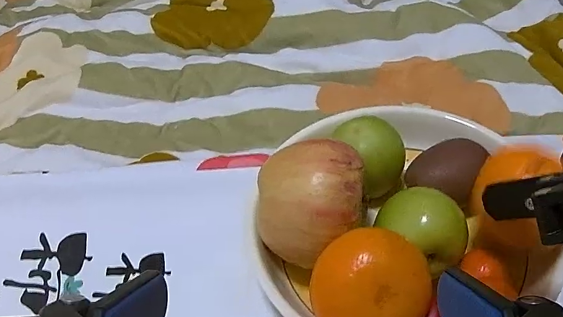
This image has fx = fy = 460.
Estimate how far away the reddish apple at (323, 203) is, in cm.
24.3
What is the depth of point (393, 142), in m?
0.297
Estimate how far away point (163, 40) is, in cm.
84.4
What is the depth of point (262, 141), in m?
0.633
